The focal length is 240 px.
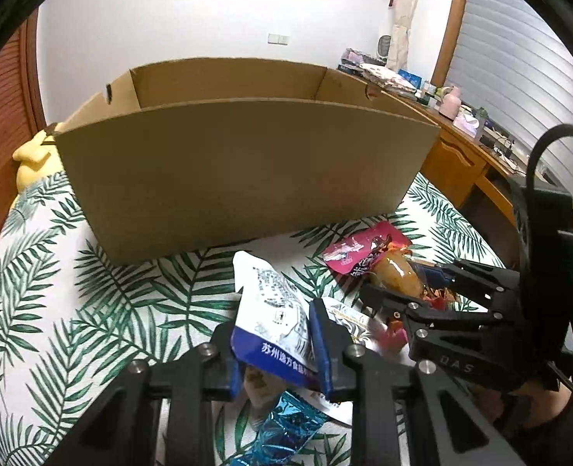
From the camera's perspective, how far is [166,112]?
0.097m

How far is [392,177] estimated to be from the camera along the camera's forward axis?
0.215 metres

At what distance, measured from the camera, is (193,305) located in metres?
0.155

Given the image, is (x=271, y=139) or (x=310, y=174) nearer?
(x=271, y=139)

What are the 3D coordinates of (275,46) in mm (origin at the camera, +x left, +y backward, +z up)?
(85, -1487, 1513)

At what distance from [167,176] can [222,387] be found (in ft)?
0.379

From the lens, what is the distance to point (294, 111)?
12.6 centimetres

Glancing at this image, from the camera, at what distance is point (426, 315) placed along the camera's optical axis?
0.121 metres

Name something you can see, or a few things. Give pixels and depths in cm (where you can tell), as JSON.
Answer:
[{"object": "large open cardboard box", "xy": [243, 172], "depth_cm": 14.7}, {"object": "blue foil sweet", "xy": [278, 427], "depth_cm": 9.6}, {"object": "yellow plush", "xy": [34, 160]}]

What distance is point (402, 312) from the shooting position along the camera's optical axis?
0.138 meters

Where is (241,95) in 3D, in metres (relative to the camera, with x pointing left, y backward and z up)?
(0.066, -0.309, 0.206)

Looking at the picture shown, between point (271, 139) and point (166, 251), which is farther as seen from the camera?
point (166, 251)

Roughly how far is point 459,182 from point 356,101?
1.185m

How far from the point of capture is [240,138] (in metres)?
0.127

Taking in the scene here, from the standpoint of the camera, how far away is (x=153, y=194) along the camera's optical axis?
0.130 m

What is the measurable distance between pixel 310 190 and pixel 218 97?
232 millimetres

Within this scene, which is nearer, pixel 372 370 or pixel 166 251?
pixel 372 370

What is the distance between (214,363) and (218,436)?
79 millimetres
